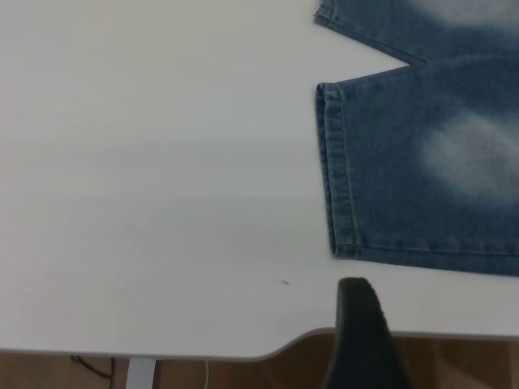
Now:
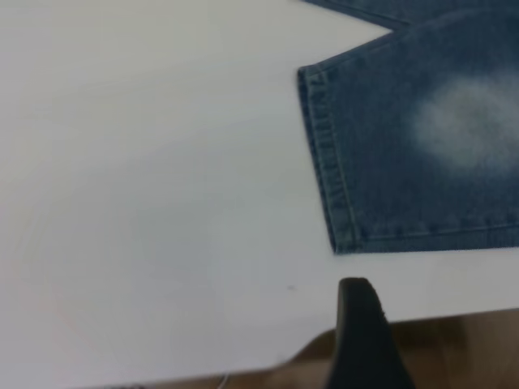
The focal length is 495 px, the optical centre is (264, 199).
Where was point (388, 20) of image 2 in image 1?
[406, 55]
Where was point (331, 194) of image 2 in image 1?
[336, 200]
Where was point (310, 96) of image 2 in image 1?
[326, 110]
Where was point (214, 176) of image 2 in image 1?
[223, 169]
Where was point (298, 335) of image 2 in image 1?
[287, 331]
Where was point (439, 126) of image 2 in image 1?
[448, 153]
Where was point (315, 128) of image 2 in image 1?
[328, 139]
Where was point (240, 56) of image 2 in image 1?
[263, 66]
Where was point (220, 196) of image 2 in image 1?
[226, 188]
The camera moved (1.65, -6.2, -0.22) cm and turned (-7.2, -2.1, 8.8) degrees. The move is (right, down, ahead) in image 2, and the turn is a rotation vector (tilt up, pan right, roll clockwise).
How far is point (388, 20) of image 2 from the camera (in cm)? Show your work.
Match in image 1: (406, 55)
Lens distortion: small
Without the rotation = (406, 55) rotated by (7.2, 2.1, -8.8) degrees = (403, -40)
Shift in y = -40 - 20 = -60 px
Pixels from centre = -40 - 199 = -239 px
Depth = (focal length × move down - pixels from centre × move ahead) / shift = (495 × (-6.2) - (-239) × (-0.22)) / (-60) = (-3069 - 52.58) / (-60) = -3121.58 / (-60) = 52.0 cm
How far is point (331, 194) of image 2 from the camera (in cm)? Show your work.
Match in image 1: (336, 200)
Lens distortion: small
Without the rotation = (336, 200) rotated by (7.2, 2.1, -8.8) degrees = (350, 125)
Shift in y = 125 - 194 = -69 px
Pixels from centre = 125 - 199 = -74 px
Depth = (focal length × move down - pixels from centre × move ahead) / shift = (495 × (-6.2) - (-74) × (-0.22)) / (-69) = (-3069 - 16.28) / (-69) = -3085.28 / (-69) = 44.7 cm
